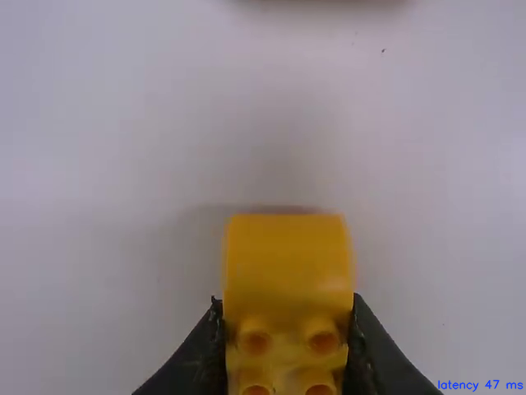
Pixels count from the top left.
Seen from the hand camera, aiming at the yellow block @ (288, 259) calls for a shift up.
